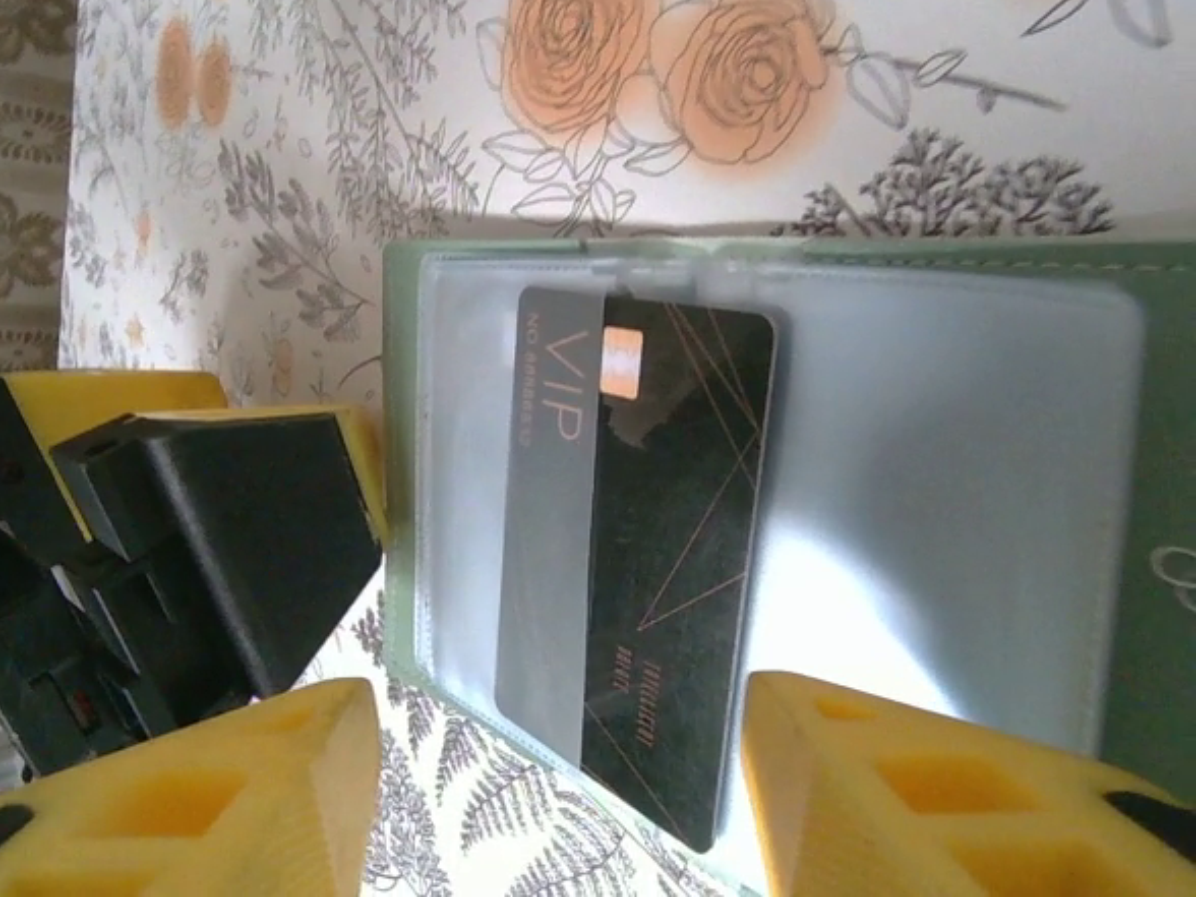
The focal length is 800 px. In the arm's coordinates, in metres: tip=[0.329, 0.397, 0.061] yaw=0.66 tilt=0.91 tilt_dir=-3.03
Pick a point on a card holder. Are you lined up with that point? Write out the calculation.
Card holder: at (952, 491)
Spot straight below the gripper: (759, 634)
Gap right in the picture ≈ 0.028 m
Gap up in the picture ≈ 0.024 m
Picture right, in the arm's axes = (cos(yaw), sin(yaw)) = (cos(0.66), sin(0.66)) = (0.790, 0.613)
Picture up, in the arm's axes = (-sin(yaw), cos(yaw)) = (-0.613, 0.790)
Move = gap right * picture right + gap up * picture up = 0.028 * (0.790, 0.613) + 0.024 * (-0.613, 0.790) = (0.007, 0.036) m
Target = tip + move = (0.329, 0.397) + (0.007, 0.036) = (0.336, 0.433) m
Distance to move = sqrt(0.007^2 + 0.036^2) = 0.037 m
Lined up (within 0.02 m)? 0.037 >= 0.02, so no
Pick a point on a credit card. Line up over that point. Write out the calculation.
Credit card: at (678, 531)
Spot straight below the gripper: (759, 634)
Gap right in the picture ≈ -0.015 m
Gap up in the picture ≈ 0.014 m
Picture right, in the arm's axes = (cos(yaw), sin(yaw)) = (cos(0.66), sin(0.66)) = (0.790, 0.613)
Picture up, in the arm's axes = (-sin(yaw), cos(yaw)) = (-0.613, 0.790)
Move = gap right * picture right + gap up * picture up = -0.015 * (0.790, 0.613) + 0.014 * (-0.613, 0.790) = (-0.020, 0.002) m
Target = tip + move = (0.329, 0.397) + (-0.020, 0.002) = (0.309, 0.399) m
Distance to move = sqrt((-0.020)^2 + 0.002^2) = 0.02010 m
Already lined up (within 0.02 m)? 0.02010 >= 0.02, so no
